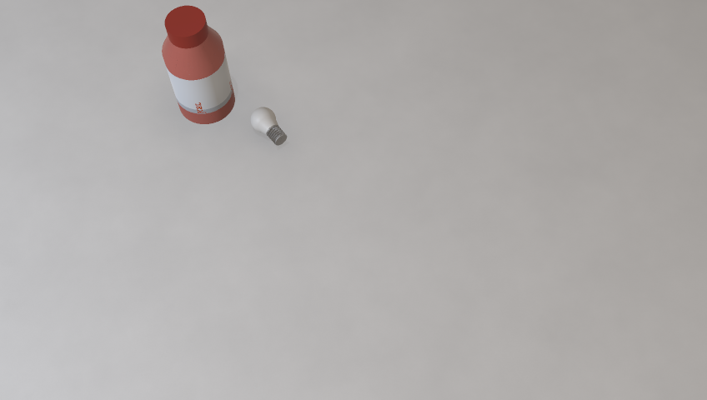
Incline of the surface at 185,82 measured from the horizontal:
90°
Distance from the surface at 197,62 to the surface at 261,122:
73 mm
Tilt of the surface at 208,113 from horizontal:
89°
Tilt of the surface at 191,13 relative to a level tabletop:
0°
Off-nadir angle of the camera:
29°
